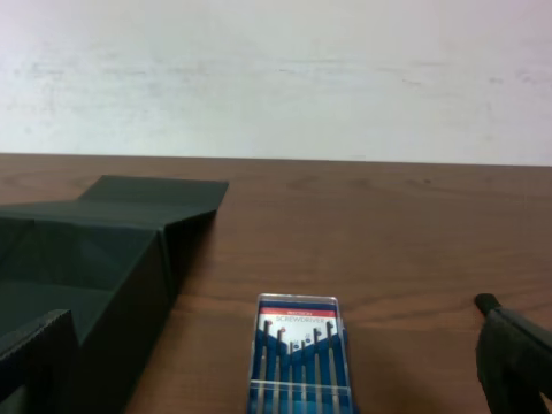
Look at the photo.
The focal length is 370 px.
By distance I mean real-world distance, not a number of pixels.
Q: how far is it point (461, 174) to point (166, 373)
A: 506 mm
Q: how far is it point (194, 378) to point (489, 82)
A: 538 mm
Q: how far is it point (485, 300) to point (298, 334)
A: 172 mm
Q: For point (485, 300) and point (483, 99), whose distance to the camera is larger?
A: Point (483, 99)
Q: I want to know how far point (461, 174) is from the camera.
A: 581 mm
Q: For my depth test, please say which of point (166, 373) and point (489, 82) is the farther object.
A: Point (489, 82)
